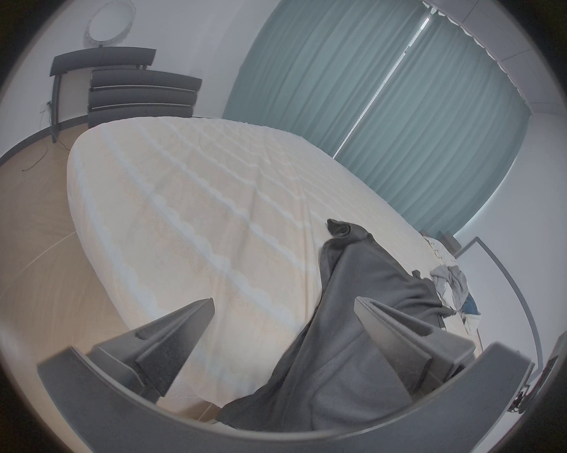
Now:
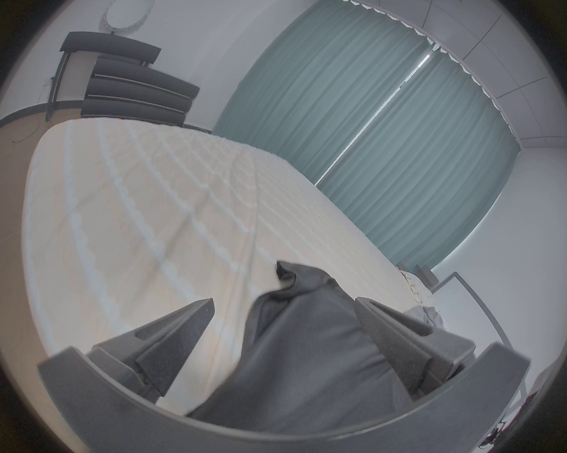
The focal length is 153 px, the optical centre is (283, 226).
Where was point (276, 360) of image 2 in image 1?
[348, 288]
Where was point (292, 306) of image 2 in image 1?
[347, 252]
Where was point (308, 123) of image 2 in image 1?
[317, 98]
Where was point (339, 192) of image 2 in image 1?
[357, 162]
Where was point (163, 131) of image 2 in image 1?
[196, 124]
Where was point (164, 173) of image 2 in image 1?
[217, 157]
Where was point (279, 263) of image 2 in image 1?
[330, 220]
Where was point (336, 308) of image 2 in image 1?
[377, 257]
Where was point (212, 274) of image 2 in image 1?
[287, 229]
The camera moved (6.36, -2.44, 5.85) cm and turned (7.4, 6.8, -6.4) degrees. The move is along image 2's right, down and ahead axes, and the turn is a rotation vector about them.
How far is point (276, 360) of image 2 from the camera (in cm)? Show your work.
Same point in image 1: (348, 288)
Lens distortion: too large to triangulate
Depth ≈ 12.9 cm
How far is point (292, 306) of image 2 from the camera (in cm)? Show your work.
Same point in image 1: (347, 252)
Lens distortion: too large to triangulate
Depth ≈ 20.1 cm
